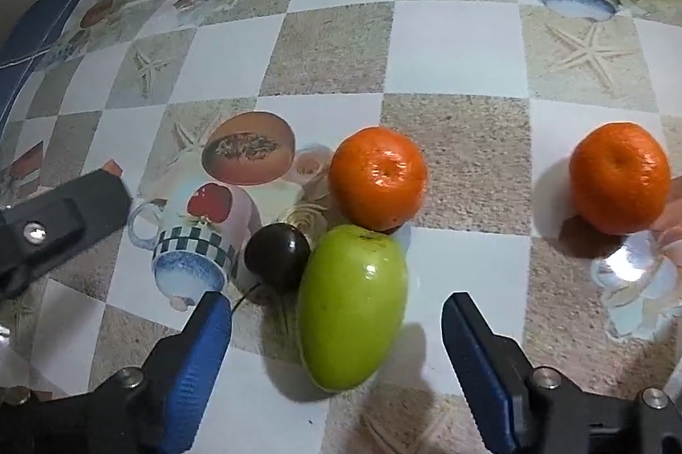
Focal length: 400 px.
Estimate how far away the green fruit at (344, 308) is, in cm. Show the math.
Real span ≈ 3.4 cm
Opposite edges: (298, 296), (401, 324)
Span in pixels = √((401 - 298)² + (324 - 296)²) = 107 px
Depth = focal length · real span / span in pixels = 400 · 3.4 / 107 = 12.7 cm
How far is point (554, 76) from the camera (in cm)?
15.8
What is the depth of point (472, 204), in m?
0.151
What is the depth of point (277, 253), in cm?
14.8
